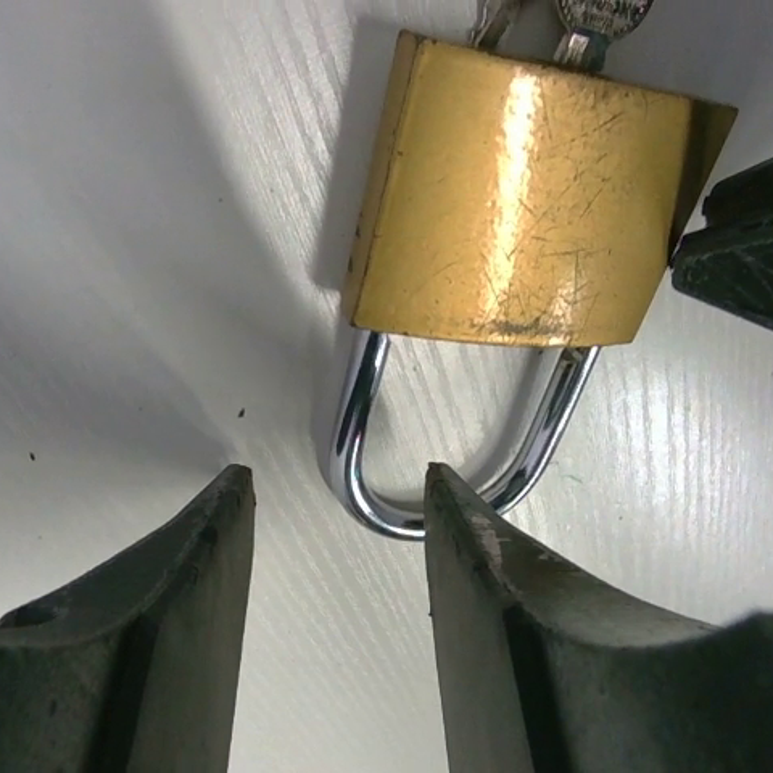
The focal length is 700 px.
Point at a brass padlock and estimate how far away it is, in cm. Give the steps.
Location: (543, 165)
Edge pixels: (507, 343), (567, 70)
Size in the image = sqrt((567 - 507)^2 + (343 - 70)^2) = 280 px
Physical size ≈ 4.8 cm
Distance = focal length * physical size / size in the image = 700 * 4.8 / 280 = 12.0 cm
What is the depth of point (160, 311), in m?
0.130
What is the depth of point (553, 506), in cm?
19.0
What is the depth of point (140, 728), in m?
0.061
